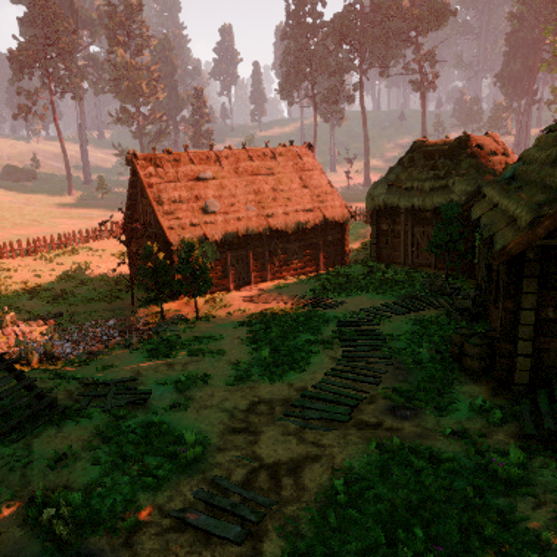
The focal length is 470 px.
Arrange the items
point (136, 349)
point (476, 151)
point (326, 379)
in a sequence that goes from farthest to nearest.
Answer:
point (476, 151) > point (136, 349) > point (326, 379)

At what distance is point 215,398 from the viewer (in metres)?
12.1

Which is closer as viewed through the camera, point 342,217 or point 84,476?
point 84,476

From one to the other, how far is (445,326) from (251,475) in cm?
1026

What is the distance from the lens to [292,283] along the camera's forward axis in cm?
2586

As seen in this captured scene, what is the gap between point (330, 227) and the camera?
30.5 meters

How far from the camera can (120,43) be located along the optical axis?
70.8 metres

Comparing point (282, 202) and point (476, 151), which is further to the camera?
point (282, 202)

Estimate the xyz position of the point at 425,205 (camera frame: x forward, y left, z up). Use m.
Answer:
(24.25, -7.23, 3.54)

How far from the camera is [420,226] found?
25482 millimetres

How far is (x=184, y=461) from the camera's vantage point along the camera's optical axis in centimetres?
887

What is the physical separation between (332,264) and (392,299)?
36.9 ft

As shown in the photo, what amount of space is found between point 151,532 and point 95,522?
40.2 inches

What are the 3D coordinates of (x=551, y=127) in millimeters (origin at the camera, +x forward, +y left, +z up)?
(19932, -10831, 5931)

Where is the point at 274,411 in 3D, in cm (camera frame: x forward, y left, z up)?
(1123, 11, -326)

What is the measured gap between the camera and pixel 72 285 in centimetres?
2901

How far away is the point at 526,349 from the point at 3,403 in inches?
521

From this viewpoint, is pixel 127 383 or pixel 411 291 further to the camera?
pixel 411 291

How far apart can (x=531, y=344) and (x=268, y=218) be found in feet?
60.9

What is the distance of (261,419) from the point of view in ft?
35.5

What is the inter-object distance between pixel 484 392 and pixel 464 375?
1.04 metres

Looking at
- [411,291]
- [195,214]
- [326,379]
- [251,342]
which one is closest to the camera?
[326,379]

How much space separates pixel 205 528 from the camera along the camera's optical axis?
7.28 meters
